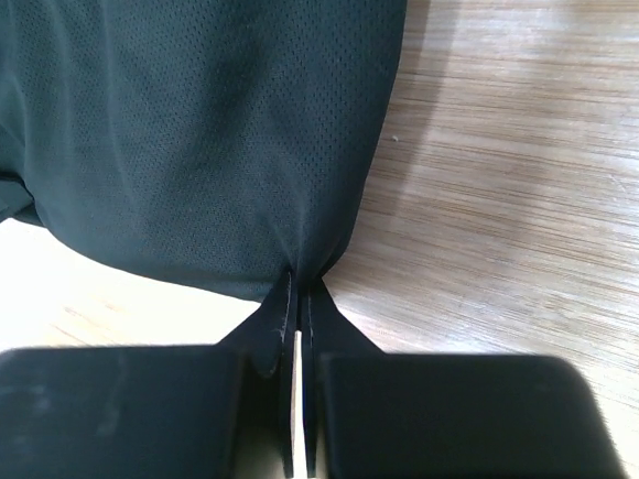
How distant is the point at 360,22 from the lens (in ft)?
0.315

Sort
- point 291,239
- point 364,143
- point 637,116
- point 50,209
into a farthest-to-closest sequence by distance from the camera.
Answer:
point 50,209 → point 291,239 → point 364,143 → point 637,116

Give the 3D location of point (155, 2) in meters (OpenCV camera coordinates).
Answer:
(-0.044, -0.063, 0.112)

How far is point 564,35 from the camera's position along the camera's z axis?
0.087m

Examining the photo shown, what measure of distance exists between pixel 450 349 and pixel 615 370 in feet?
0.140

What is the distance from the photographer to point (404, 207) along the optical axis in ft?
0.399

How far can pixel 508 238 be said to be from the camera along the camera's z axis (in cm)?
11.1

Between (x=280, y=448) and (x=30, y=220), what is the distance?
22.3 centimetres

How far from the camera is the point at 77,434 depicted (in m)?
0.031

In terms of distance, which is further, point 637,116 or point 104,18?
point 104,18

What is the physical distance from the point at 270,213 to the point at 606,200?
0.088 meters

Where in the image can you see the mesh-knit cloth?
(176, 113)

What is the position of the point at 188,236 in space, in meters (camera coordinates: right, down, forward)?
(-0.047, -0.001, 0.154)

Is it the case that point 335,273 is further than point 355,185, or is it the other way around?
point 335,273

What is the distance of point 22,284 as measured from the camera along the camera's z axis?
0.945 feet

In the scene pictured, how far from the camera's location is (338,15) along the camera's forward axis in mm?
97

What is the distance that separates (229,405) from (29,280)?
0.308 meters

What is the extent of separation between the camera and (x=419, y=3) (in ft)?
0.317
